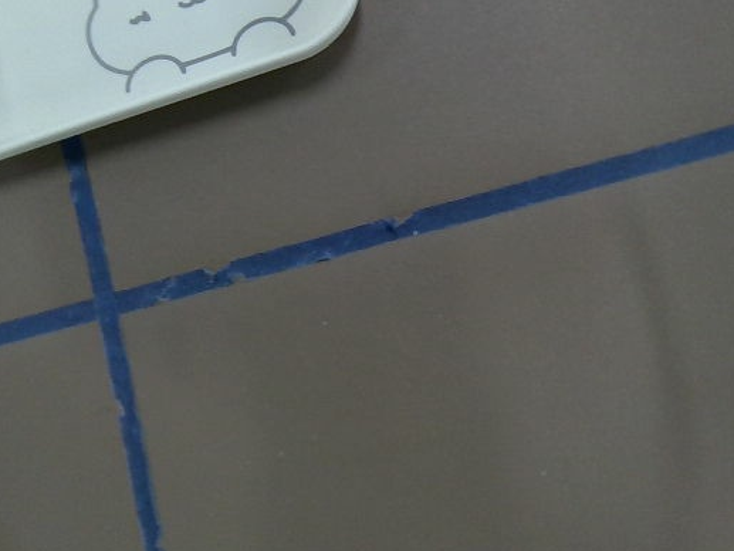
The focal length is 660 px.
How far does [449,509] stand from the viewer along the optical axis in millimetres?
262

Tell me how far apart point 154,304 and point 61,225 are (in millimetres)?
57

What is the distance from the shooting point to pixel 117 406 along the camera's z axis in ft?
0.934

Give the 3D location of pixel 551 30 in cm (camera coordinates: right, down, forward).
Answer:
(7.3, -9.7, 25.9)

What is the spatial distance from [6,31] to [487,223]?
0.234 metres

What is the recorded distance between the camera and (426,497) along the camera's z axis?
0.263 metres

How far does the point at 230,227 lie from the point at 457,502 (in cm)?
14.5

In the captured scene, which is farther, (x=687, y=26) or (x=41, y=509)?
(x=41, y=509)

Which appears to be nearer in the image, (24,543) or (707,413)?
(707,413)

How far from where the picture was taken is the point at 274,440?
0.274 m

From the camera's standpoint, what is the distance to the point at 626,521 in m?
0.251

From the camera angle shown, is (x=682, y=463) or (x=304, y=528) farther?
(x=304, y=528)

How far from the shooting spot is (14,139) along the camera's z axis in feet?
0.951

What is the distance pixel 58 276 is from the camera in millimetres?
290

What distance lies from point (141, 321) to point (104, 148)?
0.079 meters

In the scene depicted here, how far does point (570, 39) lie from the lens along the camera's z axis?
0.258m

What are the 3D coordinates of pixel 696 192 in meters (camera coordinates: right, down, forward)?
(0.124, -0.031, 0.249)

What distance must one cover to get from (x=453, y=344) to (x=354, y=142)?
92mm

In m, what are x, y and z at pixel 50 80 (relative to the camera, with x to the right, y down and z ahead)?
(-0.142, -0.088, 0.290)

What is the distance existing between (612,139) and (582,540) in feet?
0.505

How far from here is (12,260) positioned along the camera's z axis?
0.966 feet
